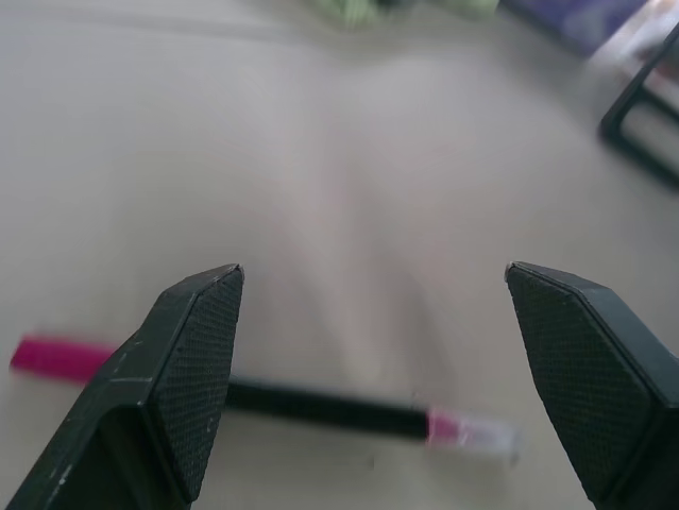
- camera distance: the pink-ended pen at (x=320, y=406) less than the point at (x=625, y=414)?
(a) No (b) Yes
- a
